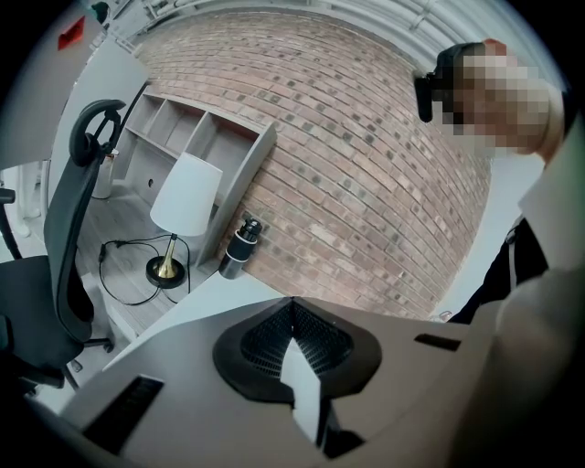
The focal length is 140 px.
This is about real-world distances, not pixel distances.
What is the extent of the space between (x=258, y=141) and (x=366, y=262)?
25.86 inches

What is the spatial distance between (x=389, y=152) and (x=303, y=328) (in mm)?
732

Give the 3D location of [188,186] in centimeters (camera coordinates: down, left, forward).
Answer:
(-10.0, 22.5, 26.0)

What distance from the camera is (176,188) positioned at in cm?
24.7

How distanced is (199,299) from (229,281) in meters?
0.16

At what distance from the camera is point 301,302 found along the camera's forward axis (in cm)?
9.7

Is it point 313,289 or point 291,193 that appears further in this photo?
point 313,289

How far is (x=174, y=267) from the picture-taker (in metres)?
0.38

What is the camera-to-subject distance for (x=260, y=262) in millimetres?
613

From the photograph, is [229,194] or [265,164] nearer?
[229,194]

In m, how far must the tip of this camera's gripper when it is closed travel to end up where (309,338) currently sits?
0.04

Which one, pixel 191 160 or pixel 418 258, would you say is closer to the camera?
pixel 191 160

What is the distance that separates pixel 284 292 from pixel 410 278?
0.68 meters

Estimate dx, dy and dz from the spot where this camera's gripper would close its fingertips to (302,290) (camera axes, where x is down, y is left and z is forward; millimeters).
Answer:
(224, -48, 515)

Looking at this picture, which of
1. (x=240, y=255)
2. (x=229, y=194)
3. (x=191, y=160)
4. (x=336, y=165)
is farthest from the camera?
(x=336, y=165)

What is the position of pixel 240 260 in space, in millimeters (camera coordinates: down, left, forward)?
(109, 183, 491)

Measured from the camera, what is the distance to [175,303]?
305 millimetres

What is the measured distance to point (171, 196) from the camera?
246mm

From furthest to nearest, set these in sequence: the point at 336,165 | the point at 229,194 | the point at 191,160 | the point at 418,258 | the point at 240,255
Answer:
1. the point at 418,258
2. the point at 336,165
3. the point at 240,255
4. the point at 229,194
5. the point at 191,160

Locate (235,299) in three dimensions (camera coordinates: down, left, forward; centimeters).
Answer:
(24.2, 19.6, 44.8)

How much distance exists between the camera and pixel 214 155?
0.51m

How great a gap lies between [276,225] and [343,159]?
0.39 metres

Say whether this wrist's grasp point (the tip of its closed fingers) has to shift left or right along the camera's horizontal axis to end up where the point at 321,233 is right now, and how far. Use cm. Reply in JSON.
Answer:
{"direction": "right", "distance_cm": 12.3}

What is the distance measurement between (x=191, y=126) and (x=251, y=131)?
382mm

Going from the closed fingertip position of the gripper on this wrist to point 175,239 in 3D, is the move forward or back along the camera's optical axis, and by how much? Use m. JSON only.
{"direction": "forward", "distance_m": 0.221}

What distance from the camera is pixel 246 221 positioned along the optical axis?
18.56 inches

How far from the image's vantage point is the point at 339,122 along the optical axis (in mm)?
484
